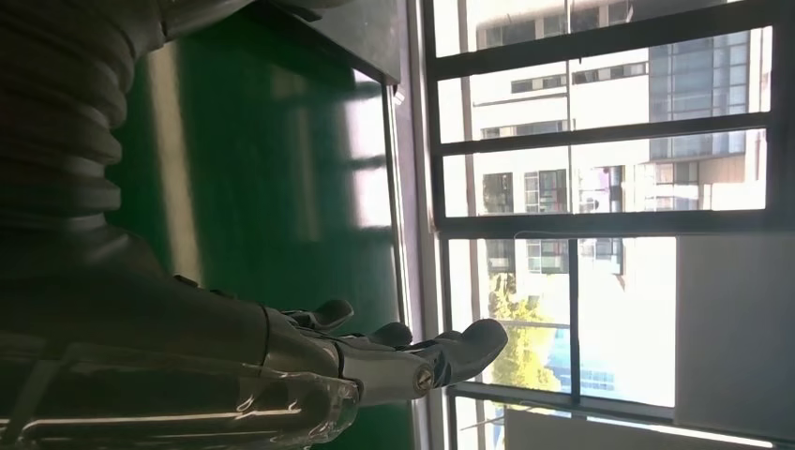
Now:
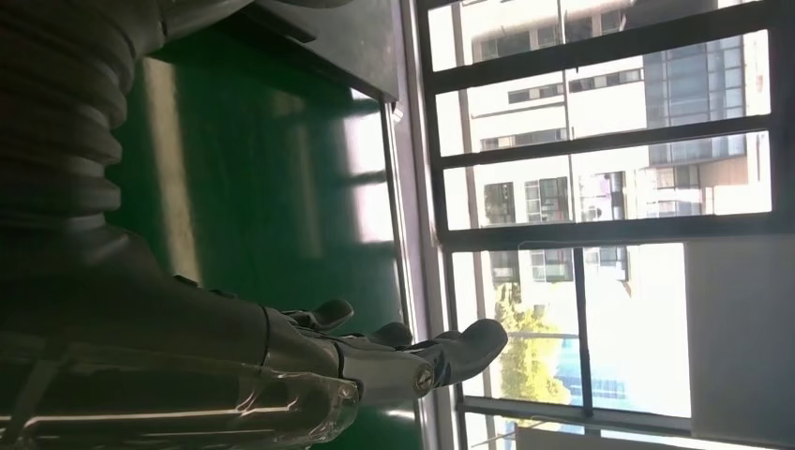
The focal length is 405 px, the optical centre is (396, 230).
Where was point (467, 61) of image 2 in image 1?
[471, 48]
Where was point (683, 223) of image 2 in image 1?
[680, 217]
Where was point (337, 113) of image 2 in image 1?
[338, 96]
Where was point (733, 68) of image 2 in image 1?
[738, 65]
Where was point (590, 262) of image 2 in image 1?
[585, 255]
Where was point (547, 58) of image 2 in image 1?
[551, 48]
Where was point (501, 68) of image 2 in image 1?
[504, 57]
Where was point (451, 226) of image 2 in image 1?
[448, 213]
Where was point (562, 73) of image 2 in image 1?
[566, 64]
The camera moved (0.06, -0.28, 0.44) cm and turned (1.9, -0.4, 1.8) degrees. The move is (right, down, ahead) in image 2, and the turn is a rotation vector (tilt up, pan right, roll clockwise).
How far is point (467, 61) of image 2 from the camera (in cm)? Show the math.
Same point in image 1: (471, 48)
Lens distortion: small
Corrected for the turn = (471, 48) rotated by (-1.9, 0.4, -1.8) degrees = (467, 61)
Parallax in x = 467 - 467 = 0 px, too small to triangulate
Depth by eye ~ 258.4 cm
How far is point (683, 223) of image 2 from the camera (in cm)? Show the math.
Same point in image 1: (680, 217)
Lens distortion: small
Corrected for the turn = (680, 217) rotated by (-1.9, 0.4, -1.8) degrees = (684, 221)
Parallax in y = 221 - 223 = -2 px, too small to triangulate
Depth by eye ~ 216.1 cm
